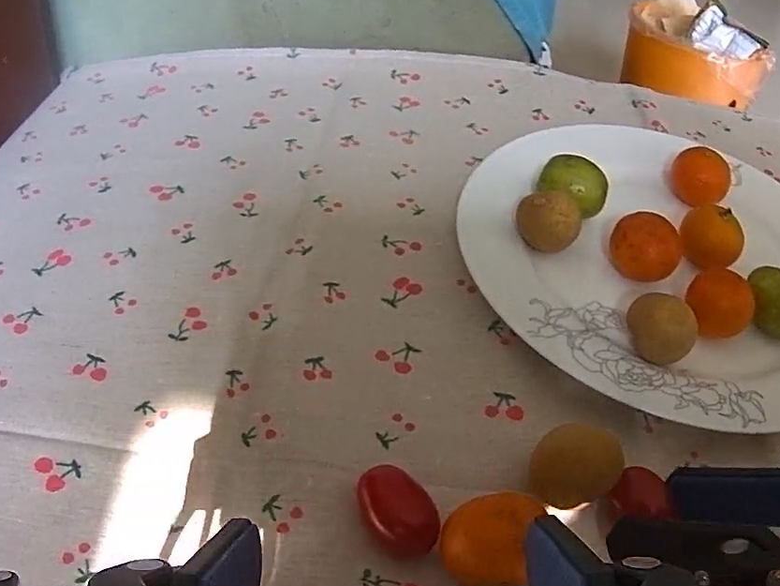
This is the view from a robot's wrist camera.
Query: What horizontal direction, left or right, takes the white plate seen at (565, 301) to the red fruit seen at (398, 512) in this picture?
Result: left
Query: Is the red fruit seen at (398, 512) narrower than a width of 1 centimetre?
Result: no
Query: To be placed on the white plate seen at (565, 301), does the red fruit seen at (398, 512) have to go down or up in the frame?
Result: up
